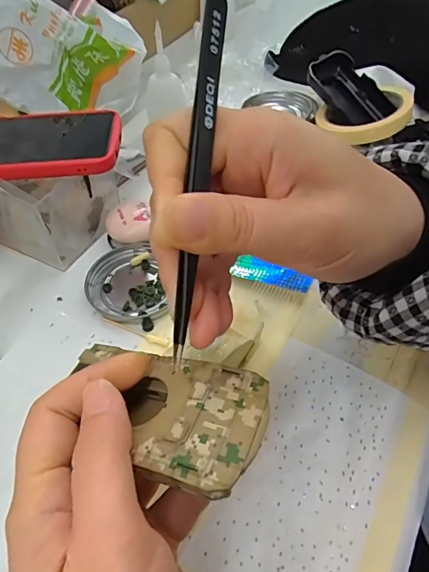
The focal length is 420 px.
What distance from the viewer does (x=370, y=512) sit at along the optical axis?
226 millimetres

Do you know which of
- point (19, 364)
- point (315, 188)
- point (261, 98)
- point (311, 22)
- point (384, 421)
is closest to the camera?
point (315, 188)

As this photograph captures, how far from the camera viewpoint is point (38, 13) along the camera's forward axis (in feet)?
1.239

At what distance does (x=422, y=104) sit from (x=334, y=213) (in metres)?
0.466

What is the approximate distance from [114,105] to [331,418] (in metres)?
0.409

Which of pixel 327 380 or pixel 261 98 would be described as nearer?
pixel 327 380

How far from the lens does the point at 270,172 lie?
0.156 meters

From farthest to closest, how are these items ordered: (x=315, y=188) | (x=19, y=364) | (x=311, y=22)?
(x=311, y=22) > (x=19, y=364) > (x=315, y=188)

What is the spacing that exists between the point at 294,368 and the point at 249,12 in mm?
727

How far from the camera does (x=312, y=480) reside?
238 mm

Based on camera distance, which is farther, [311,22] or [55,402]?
[311,22]

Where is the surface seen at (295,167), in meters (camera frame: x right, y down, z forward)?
(0.029, -0.043, 0.153)

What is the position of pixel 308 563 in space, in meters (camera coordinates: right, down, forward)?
(0.048, 0.143, 0.211)

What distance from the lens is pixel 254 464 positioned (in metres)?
0.244

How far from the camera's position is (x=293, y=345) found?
29.4 cm

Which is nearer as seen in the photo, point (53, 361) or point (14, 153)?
point (53, 361)

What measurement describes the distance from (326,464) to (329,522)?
0.031m

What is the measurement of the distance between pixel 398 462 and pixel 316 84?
1.302 feet

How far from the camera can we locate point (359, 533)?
0.220 m

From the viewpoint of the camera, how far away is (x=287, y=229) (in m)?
0.145

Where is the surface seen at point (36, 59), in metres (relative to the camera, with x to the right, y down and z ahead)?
(-0.172, -0.218, 0.404)

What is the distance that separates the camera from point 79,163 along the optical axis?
30.8cm

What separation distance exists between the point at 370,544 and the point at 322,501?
3.0 cm
